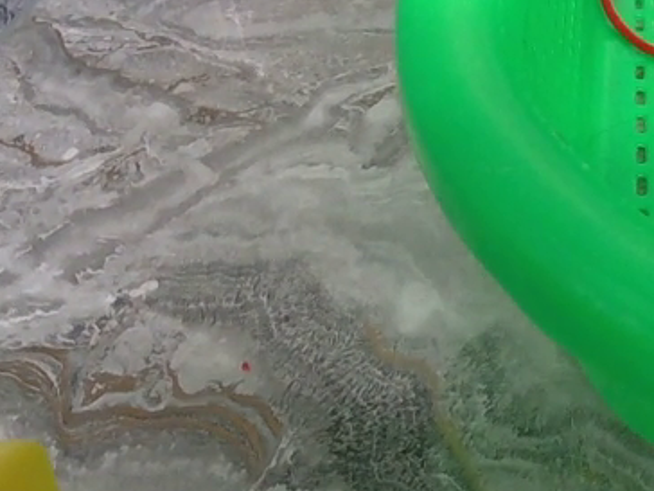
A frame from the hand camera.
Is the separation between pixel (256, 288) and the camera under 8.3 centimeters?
no
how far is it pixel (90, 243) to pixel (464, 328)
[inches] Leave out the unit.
4.3
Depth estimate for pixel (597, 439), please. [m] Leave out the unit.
0.151
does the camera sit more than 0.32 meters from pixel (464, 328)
no
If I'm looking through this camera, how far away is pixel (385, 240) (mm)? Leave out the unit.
192
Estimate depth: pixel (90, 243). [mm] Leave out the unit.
207
